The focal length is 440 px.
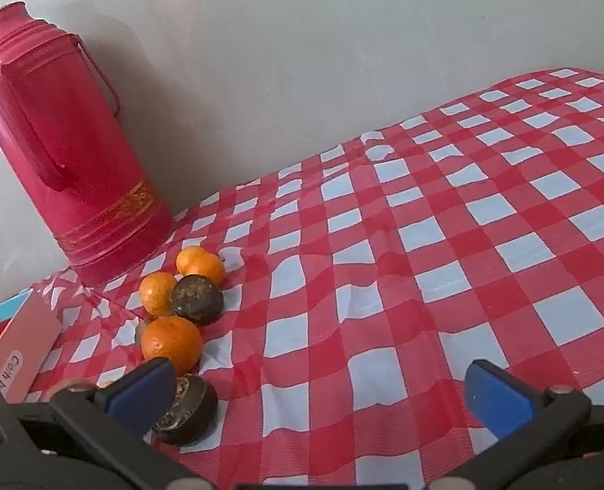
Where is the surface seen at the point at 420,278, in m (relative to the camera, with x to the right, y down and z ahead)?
(0.074, 0.021, 0.271)

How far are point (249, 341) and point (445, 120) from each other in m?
0.347

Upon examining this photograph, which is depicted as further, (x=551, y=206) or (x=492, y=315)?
(x=551, y=206)

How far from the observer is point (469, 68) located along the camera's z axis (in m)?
0.517

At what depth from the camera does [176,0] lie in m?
0.483

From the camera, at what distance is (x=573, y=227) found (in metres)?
0.243

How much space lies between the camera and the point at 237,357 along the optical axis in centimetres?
27.7

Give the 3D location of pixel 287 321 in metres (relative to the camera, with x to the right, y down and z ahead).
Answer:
(-0.010, 0.051, 0.292)

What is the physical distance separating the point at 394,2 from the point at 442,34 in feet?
0.241

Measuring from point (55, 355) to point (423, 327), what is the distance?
363 millimetres

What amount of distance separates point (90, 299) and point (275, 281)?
0.253 m

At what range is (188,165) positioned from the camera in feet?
1.926

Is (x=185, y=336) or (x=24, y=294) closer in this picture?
(x=185, y=336)

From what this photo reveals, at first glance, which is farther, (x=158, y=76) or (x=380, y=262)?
(x=158, y=76)

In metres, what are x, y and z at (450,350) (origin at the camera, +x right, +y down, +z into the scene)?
(0.074, 0.052, 0.210)

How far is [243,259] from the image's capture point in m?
0.384

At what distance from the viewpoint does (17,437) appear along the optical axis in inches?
2.45

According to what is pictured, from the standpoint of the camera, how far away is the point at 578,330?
18.2cm

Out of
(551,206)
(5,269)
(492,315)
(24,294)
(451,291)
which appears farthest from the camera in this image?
(5,269)

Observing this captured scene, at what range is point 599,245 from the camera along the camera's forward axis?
0.719 feet

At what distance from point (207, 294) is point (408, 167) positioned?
0.715 ft

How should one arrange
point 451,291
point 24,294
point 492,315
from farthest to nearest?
point 24,294, point 451,291, point 492,315

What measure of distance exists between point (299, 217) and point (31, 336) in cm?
29.8
